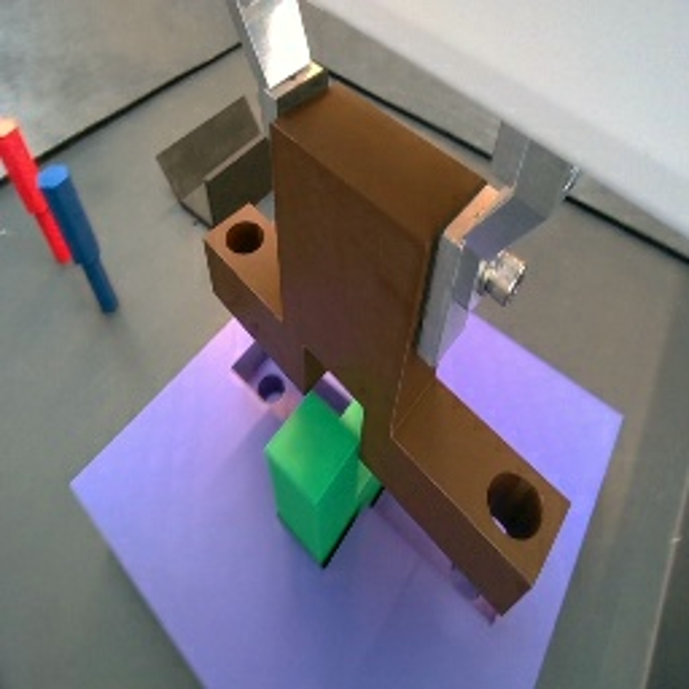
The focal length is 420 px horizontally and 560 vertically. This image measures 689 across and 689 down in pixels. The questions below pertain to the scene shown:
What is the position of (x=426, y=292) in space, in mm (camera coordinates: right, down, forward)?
(27, -12, 125)

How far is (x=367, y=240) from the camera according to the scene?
0.126 meters

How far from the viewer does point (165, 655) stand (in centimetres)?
23.8

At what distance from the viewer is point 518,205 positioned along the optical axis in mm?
95

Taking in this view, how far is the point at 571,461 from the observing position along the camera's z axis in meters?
0.239

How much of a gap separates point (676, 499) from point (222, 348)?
0.316m

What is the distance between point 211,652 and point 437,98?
488 millimetres

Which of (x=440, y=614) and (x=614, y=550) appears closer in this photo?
(x=440, y=614)

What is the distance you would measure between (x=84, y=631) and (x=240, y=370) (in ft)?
0.478

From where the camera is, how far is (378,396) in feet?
0.527

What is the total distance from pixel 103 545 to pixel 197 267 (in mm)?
198

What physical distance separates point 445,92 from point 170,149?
0.317 meters

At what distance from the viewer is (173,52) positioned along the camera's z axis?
1.847ft

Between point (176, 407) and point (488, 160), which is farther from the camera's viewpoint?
point (488, 160)

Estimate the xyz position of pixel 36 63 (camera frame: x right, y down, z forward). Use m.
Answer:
(-0.341, -0.243, 0.475)

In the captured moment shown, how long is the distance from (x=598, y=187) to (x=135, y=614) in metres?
0.490

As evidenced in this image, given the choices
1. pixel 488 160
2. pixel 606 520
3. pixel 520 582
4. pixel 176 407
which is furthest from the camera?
pixel 488 160

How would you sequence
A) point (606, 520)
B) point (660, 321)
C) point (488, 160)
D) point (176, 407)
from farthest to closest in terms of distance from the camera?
1. point (488, 160)
2. point (660, 321)
3. point (606, 520)
4. point (176, 407)

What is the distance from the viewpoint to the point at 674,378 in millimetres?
331

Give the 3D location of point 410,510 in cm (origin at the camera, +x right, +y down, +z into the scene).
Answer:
(3.2, 5.3, 18.1)

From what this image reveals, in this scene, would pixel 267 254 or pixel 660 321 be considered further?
pixel 660 321

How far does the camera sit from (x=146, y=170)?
47.1 cm

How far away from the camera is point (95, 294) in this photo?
355 mm
